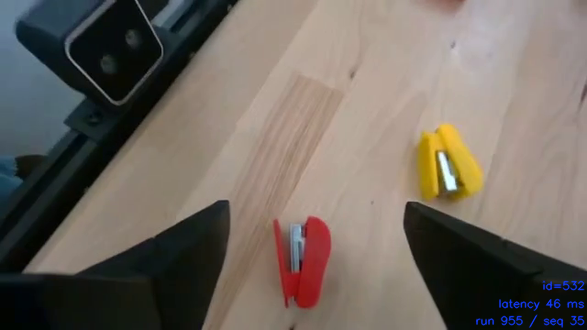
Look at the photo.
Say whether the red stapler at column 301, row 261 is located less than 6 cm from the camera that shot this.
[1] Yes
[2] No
2
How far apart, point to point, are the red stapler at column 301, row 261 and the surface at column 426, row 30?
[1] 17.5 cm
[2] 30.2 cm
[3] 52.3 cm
1
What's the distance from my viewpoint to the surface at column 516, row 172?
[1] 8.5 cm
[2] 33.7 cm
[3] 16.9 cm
3
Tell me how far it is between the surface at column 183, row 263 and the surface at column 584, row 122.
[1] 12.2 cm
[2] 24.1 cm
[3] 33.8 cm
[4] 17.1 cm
2
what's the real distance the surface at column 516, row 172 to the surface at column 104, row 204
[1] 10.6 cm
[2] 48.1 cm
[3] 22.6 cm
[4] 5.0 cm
3
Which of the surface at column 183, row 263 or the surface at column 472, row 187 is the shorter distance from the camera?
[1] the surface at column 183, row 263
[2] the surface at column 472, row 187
1
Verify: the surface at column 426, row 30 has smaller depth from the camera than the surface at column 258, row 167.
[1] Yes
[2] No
2
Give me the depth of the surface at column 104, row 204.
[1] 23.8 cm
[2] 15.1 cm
2
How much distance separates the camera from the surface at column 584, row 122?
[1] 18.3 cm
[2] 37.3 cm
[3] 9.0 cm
1
